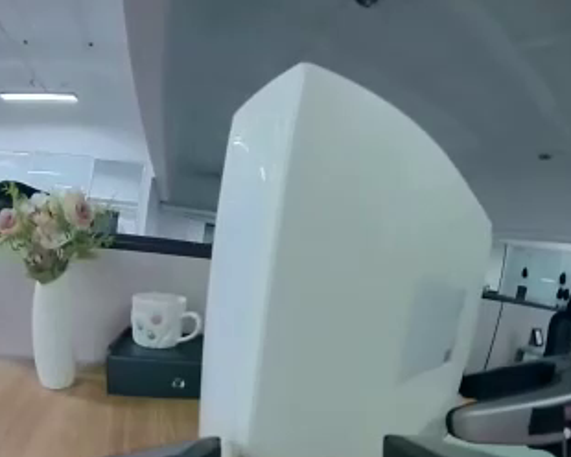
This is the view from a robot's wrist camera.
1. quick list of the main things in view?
vase with flowers, mug, dark box, large white object, wooden tabletop, gripper
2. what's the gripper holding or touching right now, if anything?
a large white glossy object
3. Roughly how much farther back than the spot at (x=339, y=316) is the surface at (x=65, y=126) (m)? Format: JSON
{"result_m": 3.927}
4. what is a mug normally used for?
It's used for drinking hot drinks like coffee or tea.
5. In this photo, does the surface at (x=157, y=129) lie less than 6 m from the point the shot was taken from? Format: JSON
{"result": true}
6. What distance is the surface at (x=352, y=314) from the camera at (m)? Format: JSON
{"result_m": 0.093}
